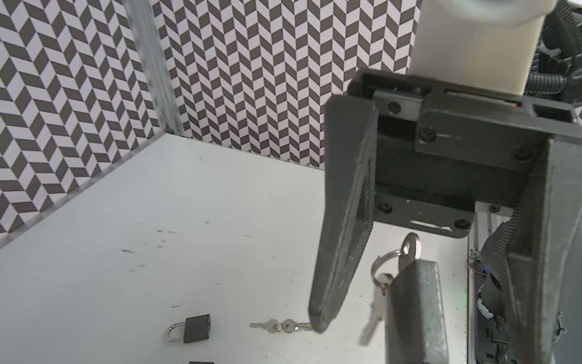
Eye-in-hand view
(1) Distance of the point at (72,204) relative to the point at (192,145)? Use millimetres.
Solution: about 233 millimetres
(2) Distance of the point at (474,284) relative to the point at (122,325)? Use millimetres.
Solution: about 510 millimetres
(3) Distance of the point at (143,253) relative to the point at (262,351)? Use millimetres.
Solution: about 256 millimetres
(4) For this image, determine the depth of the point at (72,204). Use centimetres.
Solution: about 71.2 centimetres
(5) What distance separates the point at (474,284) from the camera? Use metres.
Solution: about 0.500 metres
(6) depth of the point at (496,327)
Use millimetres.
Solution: about 429 millimetres
